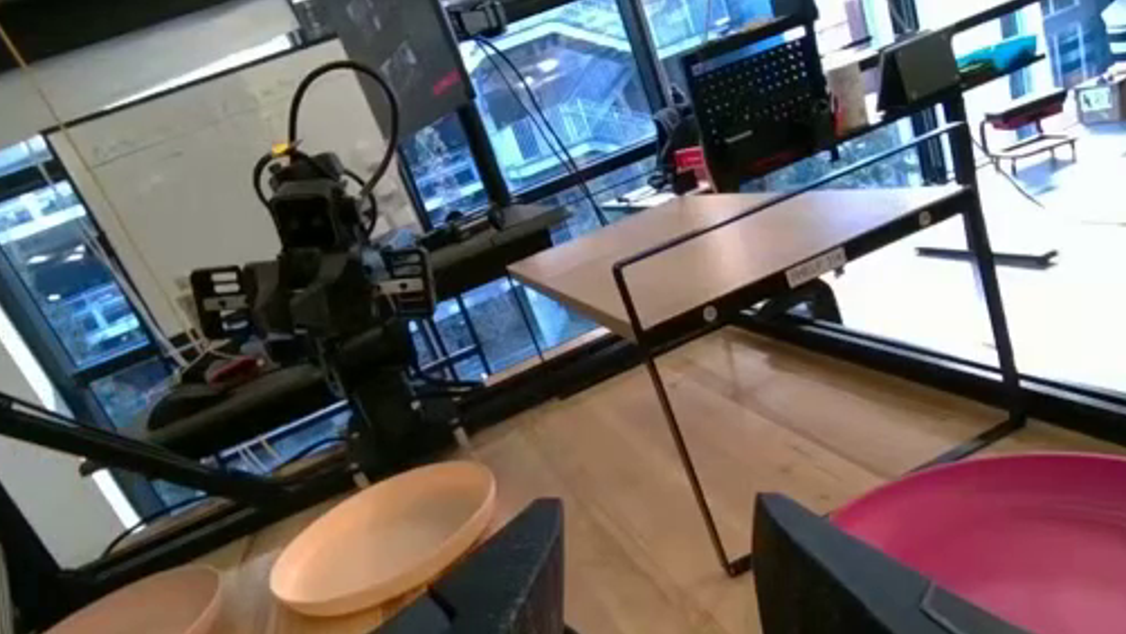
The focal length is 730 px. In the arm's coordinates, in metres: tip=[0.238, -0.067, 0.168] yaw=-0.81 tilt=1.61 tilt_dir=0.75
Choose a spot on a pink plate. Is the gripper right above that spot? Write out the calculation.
Pink plate: at (1120, 554)
Going straight down, the gripper lands: below the picture
Offset right in the picture ≈ 0.164 m
Offset up in the picture ≈ 0.174 m
Picture right, in the arm's axes = (cos(yaw), sin(yaw)) = (cos(-0.81), sin(-0.81)) = (0.689, -0.724)
Picture up, in the arm's axes = (-sin(yaw), cos(yaw)) = (0.724, 0.689)
Move = offset right × picture right + offset up × picture up = 0.164 × (0.689, -0.724) + 0.174 × (0.724, 0.689) = (0.239, 0.001) m
Goal = tip + move = (0.238, -0.067) + (0.239, 0.001) = (0.477, -0.066) m
Distance to move = √(0.239² + 0.001²) = 0.239 m
Lined up (within 0.02 m)? 0.239 ≥ 0.02, so no
